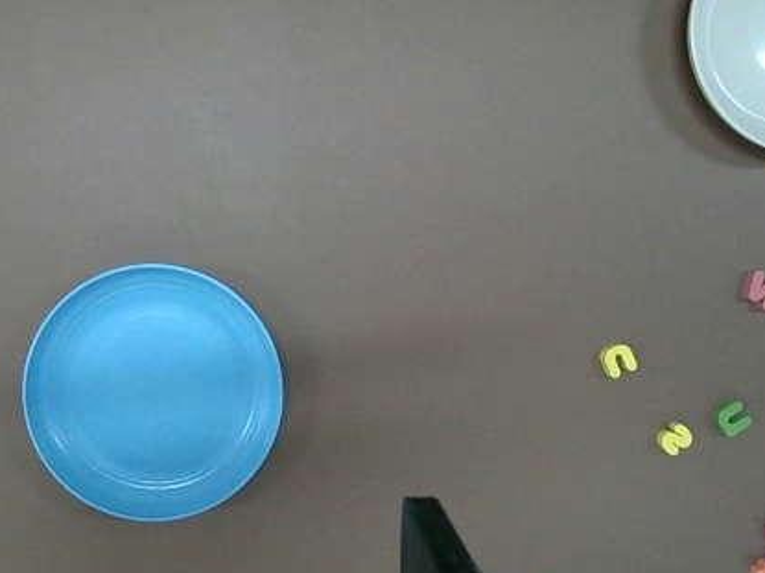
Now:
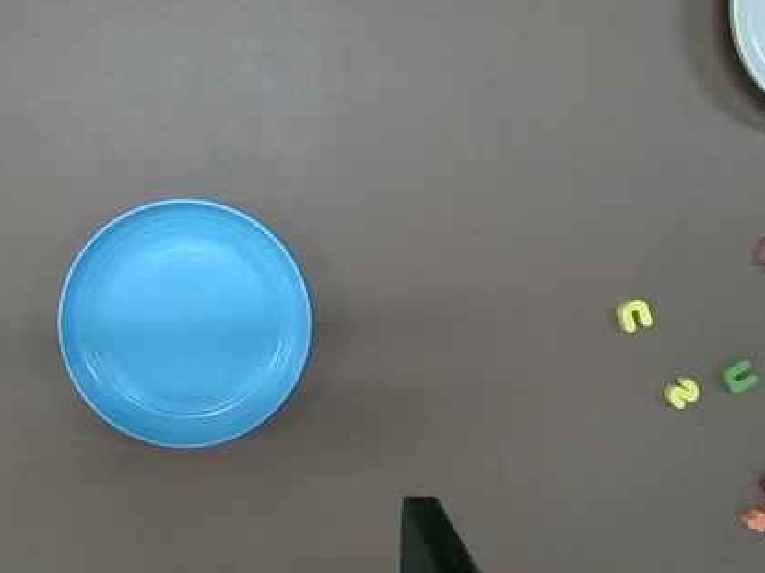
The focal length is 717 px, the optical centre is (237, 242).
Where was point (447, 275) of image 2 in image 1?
[421, 328]
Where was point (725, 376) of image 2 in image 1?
[718, 419]
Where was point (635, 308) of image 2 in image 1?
[618, 353]
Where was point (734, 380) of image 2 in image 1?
[727, 423]
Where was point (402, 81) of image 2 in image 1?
[363, 133]
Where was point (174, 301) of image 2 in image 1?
[141, 368]
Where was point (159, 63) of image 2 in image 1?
[116, 127]
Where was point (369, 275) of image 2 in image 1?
[341, 331]
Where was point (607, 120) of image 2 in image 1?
[574, 162]
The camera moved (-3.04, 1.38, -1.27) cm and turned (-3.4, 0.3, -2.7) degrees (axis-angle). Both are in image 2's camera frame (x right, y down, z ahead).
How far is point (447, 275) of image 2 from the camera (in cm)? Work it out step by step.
Same point in image 1: (421, 328)
Lens distortion: small
Corrected for the turn = (421, 328) rotated by (3.4, -0.3, 2.7) degrees = (413, 293)
Parallax in x = 413 - 447 = -34 px
Pixels from centre = 413 - 237 = 176 px
Depth = (focal length * move right - pixels from centre * move ahead) / parallax = (717 * (-3.04) - 176 * (-1.27)) / (-34) = (-2179.68 - (-223.52)) / (-34) = -1956.16 / (-34) = 57.5 cm
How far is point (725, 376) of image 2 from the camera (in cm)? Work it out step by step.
Same point in image 1: (718, 419)
Lens distortion: small
Corrected for the turn = (718, 419) rotated by (3.4, -0.3, 2.7) degrees = (698, 396)
Parallax in x = 698 - 725 = -27 px
Pixels from centre = 698 - 237 = 461 px
Depth = (focal length * move right - pixels from centre * move ahead) / parallax = (717 * (-3.04) - 461 * (-1.27)) / (-27) = (-2179.68 - (-585.47)) / (-27) = -1594.21 / (-27) = 59.0 cm
